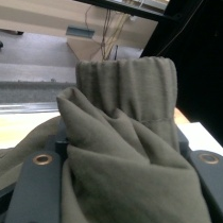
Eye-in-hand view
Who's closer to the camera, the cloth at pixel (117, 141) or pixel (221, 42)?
The cloth at pixel (117, 141), by the look of it.
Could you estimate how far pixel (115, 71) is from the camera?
Its depth is about 100mm.
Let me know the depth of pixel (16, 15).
The camera is 1265mm from pixel (16, 15).
